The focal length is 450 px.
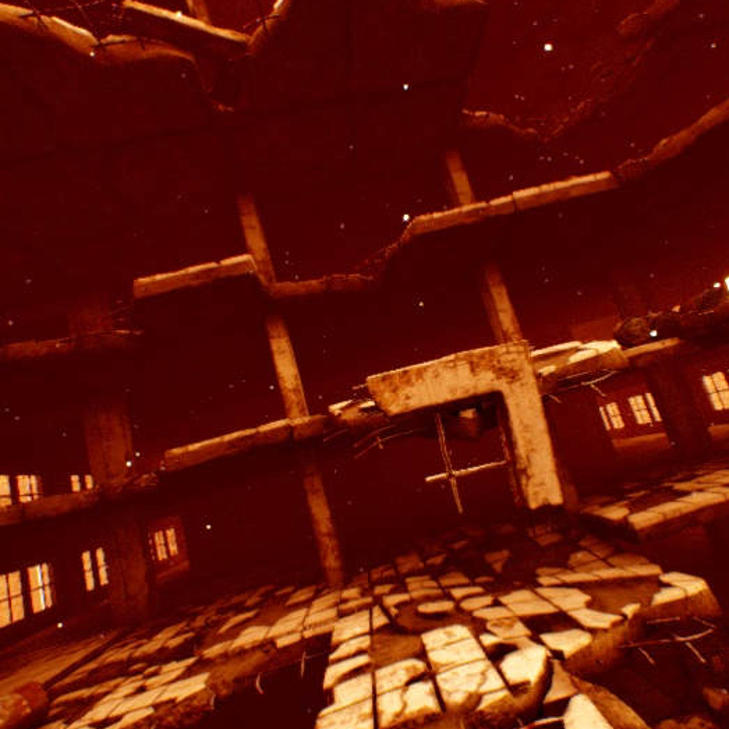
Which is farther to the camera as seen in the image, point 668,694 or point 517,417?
point 668,694

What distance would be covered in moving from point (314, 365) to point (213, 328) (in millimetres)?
5179

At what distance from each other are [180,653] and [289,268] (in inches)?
411

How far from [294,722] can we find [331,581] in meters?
4.13

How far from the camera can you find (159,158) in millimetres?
9122

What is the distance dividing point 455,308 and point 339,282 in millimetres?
4614

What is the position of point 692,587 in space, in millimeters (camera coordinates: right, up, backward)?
(4229, -2877, -5391)

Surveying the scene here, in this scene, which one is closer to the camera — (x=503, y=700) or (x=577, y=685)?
(x=503, y=700)

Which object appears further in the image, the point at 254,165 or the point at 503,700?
the point at 254,165

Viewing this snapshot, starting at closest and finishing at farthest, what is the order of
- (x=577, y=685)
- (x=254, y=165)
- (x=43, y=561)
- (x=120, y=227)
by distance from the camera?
(x=577, y=685) → (x=254, y=165) → (x=120, y=227) → (x=43, y=561)

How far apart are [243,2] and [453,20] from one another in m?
7.82

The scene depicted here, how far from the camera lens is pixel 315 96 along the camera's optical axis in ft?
28.0

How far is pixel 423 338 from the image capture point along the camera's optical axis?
48.9 feet

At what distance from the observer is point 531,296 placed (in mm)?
13517

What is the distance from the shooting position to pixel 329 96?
862 cm

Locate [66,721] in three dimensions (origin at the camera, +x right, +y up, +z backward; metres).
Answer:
(-3.80, -4.58, -5.77)

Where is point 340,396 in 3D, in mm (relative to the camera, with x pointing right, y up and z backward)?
(-863, -1268, -17297)

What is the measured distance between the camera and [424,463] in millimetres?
16657

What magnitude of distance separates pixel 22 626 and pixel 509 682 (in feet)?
52.3

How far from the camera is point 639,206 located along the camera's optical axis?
938 cm

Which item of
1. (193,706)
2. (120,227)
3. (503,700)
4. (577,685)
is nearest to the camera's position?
(503,700)

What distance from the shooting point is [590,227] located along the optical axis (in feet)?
32.4

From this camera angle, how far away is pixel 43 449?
16038mm
